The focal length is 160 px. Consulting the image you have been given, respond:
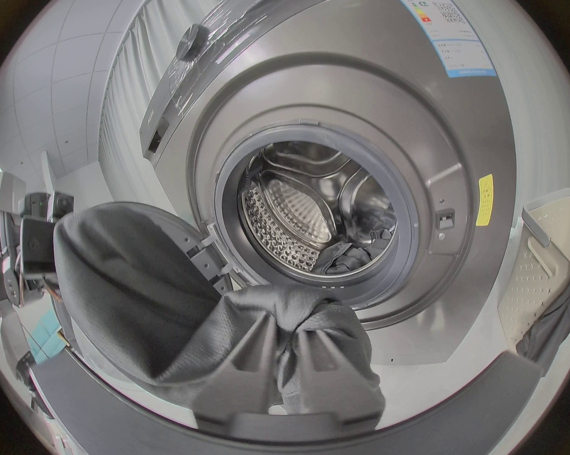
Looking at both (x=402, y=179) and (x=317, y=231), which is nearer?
(x=402, y=179)

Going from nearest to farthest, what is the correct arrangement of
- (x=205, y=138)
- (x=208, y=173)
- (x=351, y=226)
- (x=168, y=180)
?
(x=205, y=138)
(x=208, y=173)
(x=168, y=180)
(x=351, y=226)

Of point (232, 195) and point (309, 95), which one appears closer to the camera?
point (309, 95)

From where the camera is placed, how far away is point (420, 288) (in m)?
0.179

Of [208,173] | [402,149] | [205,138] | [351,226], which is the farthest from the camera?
[351,226]

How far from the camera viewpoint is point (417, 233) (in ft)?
0.479

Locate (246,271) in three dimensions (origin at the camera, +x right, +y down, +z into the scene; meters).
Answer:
(-0.084, 0.096, 0.339)

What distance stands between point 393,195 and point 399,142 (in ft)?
0.173

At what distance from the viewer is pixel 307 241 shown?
23.10 inches

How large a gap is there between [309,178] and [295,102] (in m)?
0.325

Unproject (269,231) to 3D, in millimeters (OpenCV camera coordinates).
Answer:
(-53, 14, 559)

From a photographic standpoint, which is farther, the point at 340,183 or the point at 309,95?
the point at 340,183

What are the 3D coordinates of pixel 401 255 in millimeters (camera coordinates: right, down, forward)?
(142, 34, 168)

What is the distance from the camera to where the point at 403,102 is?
3.86 inches

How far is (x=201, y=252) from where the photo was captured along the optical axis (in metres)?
0.301

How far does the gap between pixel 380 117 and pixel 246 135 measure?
0.494ft

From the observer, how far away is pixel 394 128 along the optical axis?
0.116 m

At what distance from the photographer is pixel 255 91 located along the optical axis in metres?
0.149

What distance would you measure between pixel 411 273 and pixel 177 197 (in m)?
0.453

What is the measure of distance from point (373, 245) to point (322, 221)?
0.617 feet

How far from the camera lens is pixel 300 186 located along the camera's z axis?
0.490 meters

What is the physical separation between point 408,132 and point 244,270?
36.1cm

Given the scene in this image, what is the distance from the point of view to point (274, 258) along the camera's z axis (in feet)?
1.270
